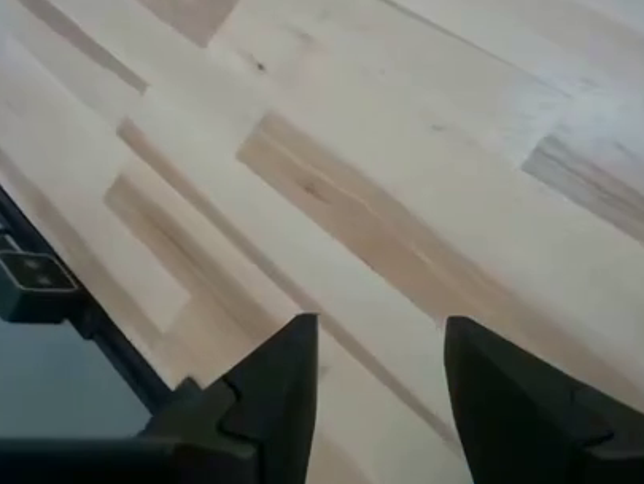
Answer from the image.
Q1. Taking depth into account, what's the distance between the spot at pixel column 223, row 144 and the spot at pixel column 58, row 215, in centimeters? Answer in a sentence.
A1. Between the spot at pixel column 223, row 144 and the spot at pixel column 58, row 215, the distance is 15.1 cm.

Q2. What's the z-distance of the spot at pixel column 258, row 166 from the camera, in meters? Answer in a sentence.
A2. The spot at pixel column 258, row 166 lies at roughly 0.331 m from the camera.

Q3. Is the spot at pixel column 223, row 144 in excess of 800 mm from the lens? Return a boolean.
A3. False

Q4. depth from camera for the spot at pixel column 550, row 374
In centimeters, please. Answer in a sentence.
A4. From the lens, the spot at pixel column 550, row 374 is about 7.6 cm away.

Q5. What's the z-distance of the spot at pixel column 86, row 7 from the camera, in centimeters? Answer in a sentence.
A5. The distance between the lens and the spot at pixel column 86, row 7 is 42.3 cm.

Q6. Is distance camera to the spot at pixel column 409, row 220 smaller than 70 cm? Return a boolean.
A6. True

